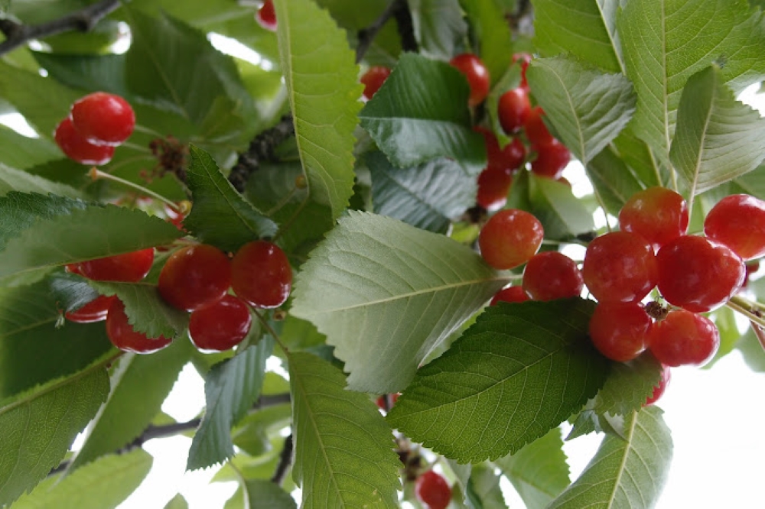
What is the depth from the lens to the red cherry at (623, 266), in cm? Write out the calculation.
Edge pixels: (582, 268), (657, 268)
True size across the view: about 2.0 cm
Size in pixels = 657 - 582 = 75 px
Focal length: about 980 px
Distance = focal length * true size / size in pixels = 980 * 2.0 / 75 = 26.1 cm
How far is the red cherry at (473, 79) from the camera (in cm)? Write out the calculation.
Edge pixels: (458, 54), (481, 103)
True size across the view: about 2.1 cm
Size in pixels = sqrt((481 - 458)^2 + (103 - 54)^2) = 54 px
Distance = focal length * true size / size in pixels = 980 * 2.1 / 54 = 38.1 cm
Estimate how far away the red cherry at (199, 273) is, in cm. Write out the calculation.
Edge pixels: (158, 277), (231, 277)
True size across the view: about 2.1 cm
Size in pixels = 231 - 158 = 73 px
Distance = focal length * true size / size in pixels = 980 * 2.1 / 73 = 28.2 cm
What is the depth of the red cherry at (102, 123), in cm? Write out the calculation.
Edge pixels: (70, 117), (135, 117)
True size across the view: about 2.4 cm
Size in pixels = 135 - 70 = 65 px
Distance = focal length * true size / size in pixels = 980 * 2.4 / 65 = 36.2 cm
